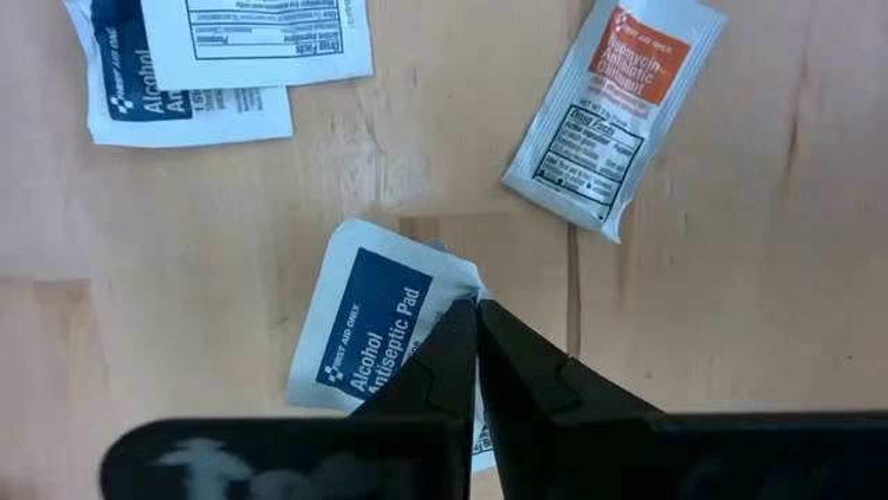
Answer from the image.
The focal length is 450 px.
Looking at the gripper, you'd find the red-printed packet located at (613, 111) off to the right in this shot.
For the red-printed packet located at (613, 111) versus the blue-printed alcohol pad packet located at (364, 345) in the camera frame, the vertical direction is up.
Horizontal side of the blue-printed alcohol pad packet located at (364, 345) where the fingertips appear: right
